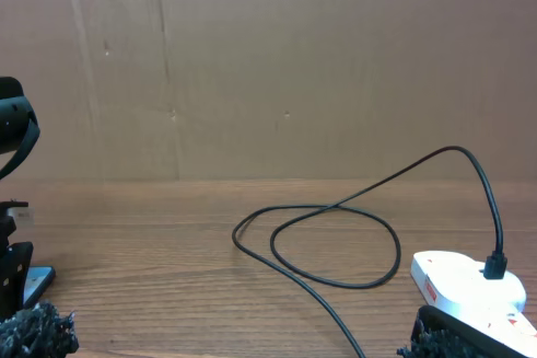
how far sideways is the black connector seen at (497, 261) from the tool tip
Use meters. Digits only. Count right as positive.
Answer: 0.212
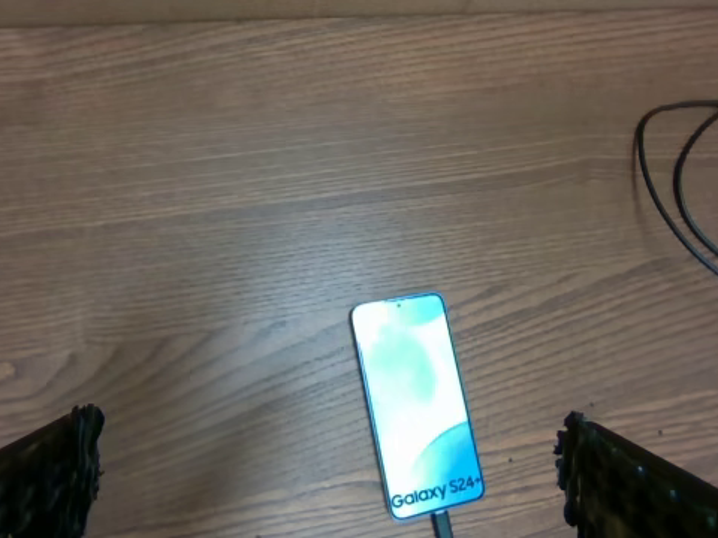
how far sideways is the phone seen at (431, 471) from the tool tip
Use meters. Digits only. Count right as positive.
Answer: 0.071
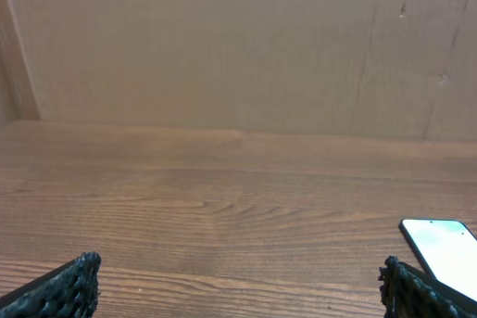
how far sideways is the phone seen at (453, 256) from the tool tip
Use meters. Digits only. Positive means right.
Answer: 0.223
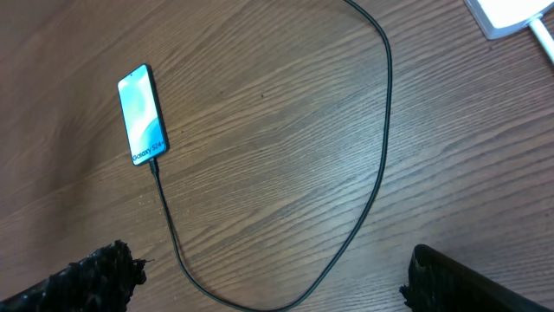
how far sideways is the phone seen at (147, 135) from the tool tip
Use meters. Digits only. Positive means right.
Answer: -0.204
